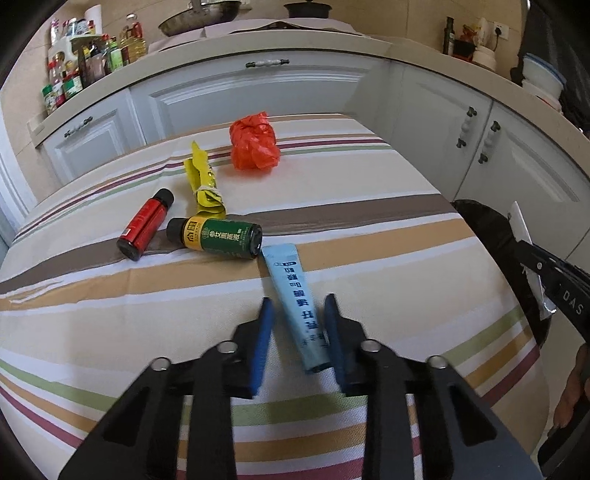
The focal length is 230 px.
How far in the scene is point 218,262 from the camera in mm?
146

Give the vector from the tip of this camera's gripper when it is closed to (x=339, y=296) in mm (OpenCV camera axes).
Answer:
(25, -6, 1)

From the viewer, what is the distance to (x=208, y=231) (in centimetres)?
13.7

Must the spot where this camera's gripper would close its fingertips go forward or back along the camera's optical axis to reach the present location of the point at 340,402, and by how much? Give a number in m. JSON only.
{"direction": "back", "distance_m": 0.037}

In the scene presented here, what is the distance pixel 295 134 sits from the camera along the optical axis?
279mm

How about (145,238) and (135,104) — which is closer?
(145,238)

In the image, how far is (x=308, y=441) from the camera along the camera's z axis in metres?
0.080

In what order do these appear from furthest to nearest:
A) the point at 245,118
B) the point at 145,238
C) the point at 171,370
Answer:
the point at 245,118 > the point at 145,238 > the point at 171,370

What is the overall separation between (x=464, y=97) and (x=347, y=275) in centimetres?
58.0

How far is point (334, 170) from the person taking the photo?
21.8 cm

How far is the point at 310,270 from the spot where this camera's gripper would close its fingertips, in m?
0.025

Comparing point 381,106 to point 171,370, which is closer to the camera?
point 171,370

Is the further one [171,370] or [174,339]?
[174,339]

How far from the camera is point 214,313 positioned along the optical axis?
0.405 ft

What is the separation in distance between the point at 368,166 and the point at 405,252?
118 mm

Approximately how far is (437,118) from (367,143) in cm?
42.4

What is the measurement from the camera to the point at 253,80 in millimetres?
492

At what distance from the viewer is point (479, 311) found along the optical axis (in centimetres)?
11.8

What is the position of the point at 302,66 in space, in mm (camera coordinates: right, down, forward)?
(12, -518, 493)

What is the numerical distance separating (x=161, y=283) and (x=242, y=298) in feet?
0.204

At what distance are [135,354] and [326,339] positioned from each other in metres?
0.116

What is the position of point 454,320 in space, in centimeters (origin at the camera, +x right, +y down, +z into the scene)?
(10.2, 4.7, 11.7)

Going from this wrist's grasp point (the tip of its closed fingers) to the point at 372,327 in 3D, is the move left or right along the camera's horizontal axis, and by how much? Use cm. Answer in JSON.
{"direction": "right", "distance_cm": 4.2}

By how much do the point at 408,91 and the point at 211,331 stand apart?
2.553ft

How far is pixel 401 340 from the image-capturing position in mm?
112

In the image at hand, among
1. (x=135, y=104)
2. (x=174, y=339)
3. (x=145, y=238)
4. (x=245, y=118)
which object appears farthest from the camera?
(x=135, y=104)

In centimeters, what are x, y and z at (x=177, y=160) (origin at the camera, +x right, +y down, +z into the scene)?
(-15.6, -11.2, 24.5)
